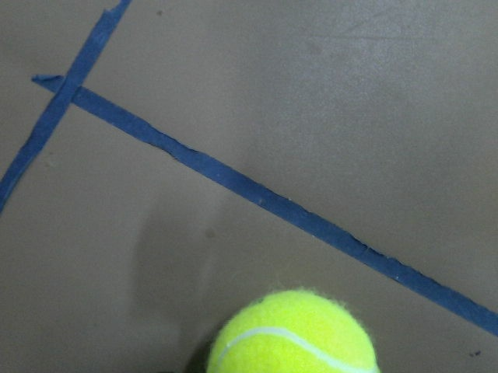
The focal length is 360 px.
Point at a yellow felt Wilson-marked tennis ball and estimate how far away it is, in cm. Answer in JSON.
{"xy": [294, 330], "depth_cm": 12.5}
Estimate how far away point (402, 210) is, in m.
0.182
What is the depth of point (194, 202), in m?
0.181
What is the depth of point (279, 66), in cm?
18.6
